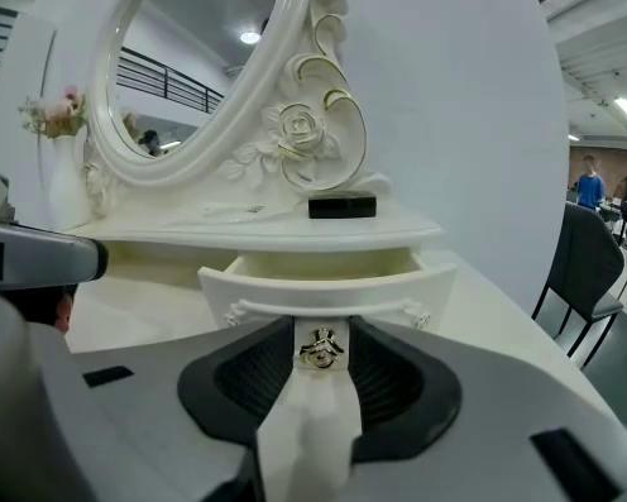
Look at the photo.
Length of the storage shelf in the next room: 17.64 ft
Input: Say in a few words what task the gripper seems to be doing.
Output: opening or closing a drawer
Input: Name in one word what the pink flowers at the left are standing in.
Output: vase
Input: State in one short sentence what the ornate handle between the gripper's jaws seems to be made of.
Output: It seems to be made of shiny gold-coloured metal.
Input: Along the viewing direction, how far away is the black box located at (x=340, y=205)? Use a full sentence.
Output: By my estimate, the black box located at (x=340, y=205) is 166 mm from the camera.
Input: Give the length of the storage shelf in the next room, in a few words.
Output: 17.64 ft
